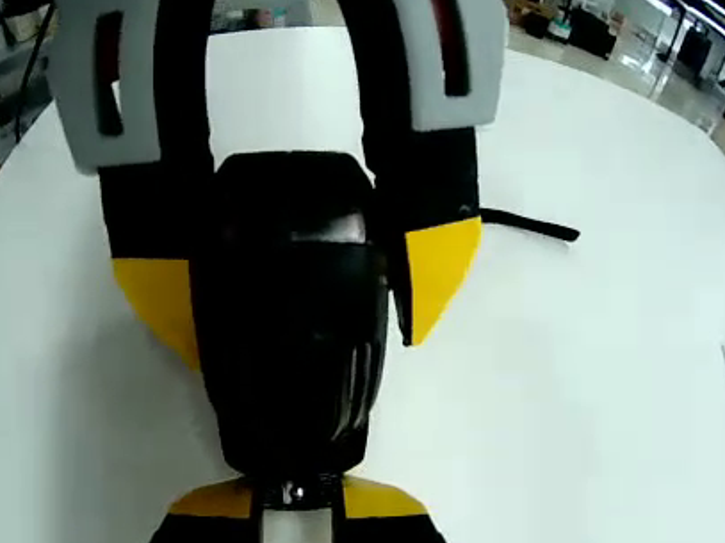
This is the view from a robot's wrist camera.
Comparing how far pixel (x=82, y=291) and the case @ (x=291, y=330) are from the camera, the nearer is the case @ (x=291, y=330).
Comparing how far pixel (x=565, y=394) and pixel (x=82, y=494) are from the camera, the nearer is pixel (x=82, y=494).
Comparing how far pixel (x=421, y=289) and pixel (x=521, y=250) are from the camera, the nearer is pixel (x=421, y=289).
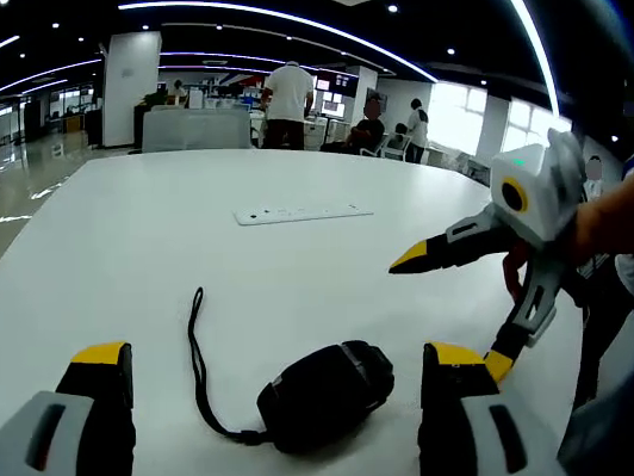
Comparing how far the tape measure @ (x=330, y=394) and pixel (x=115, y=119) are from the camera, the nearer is the tape measure @ (x=330, y=394).
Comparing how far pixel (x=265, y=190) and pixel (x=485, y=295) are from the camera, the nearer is pixel (x=485, y=295).
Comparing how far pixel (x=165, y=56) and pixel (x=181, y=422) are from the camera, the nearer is pixel (x=181, y=422).
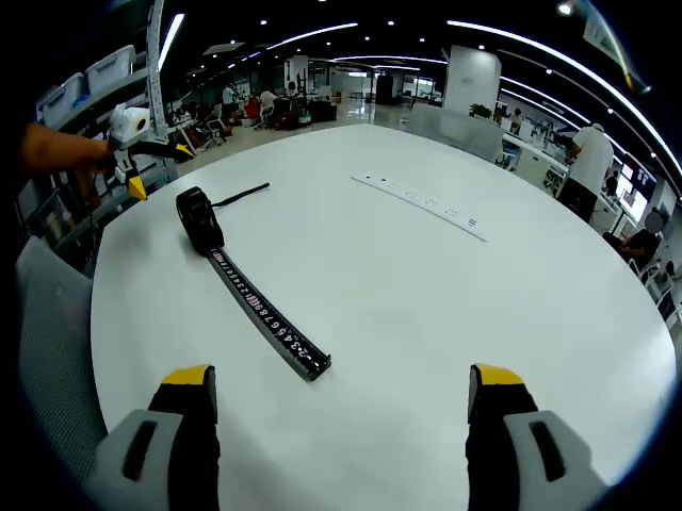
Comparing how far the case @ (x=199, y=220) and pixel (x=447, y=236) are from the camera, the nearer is the case @ (x=199, y=220).
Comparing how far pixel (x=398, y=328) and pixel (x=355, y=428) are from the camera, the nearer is pixel (x=355, y=428).
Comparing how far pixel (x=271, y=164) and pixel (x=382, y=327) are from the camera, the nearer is pixel (x=382, y=327).
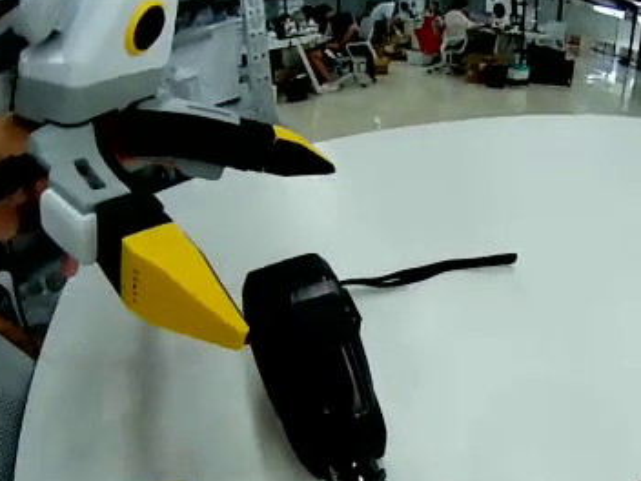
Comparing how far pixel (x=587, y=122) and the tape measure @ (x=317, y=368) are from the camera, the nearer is the tape measure @ (x=317, y=368).
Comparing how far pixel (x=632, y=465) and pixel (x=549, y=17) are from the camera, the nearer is pixel (x=632, y=465).
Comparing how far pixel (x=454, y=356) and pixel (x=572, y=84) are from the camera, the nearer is pixel (x=454, y=356).
